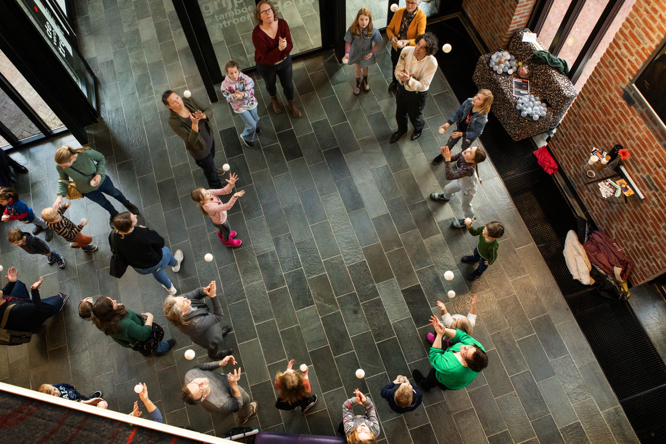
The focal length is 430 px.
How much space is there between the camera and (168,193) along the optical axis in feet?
18.8

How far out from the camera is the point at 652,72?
4.14 metres

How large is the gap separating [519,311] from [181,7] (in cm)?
536

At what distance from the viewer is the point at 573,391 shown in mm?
4585

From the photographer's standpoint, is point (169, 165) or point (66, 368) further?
point (169, 165)

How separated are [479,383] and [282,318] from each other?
2.26 meters

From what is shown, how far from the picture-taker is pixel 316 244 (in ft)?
17.5

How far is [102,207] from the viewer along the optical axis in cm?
567

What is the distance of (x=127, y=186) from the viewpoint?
5.79m

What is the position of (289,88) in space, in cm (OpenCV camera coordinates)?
(-61, -184, 585)

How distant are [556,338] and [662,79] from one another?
2814 millimetres

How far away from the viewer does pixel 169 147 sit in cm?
605

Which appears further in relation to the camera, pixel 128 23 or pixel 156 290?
pixel 128 23

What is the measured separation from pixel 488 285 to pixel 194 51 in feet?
15.7

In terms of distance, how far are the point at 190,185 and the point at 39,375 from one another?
280cm

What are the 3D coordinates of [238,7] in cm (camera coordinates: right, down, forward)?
(-128, -290, 570)

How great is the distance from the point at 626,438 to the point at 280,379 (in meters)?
3.61

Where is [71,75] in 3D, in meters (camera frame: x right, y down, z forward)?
(-3.60, -2.01, 5.77)

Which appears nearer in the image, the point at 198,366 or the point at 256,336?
the point at 198,366

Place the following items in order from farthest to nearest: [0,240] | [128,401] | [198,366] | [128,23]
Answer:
[128,23] → [0,240] → [128,401] → [198,366]

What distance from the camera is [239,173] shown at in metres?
5.83

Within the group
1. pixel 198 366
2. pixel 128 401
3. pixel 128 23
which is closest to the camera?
pixel 198 366

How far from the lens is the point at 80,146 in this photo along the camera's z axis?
624 cm
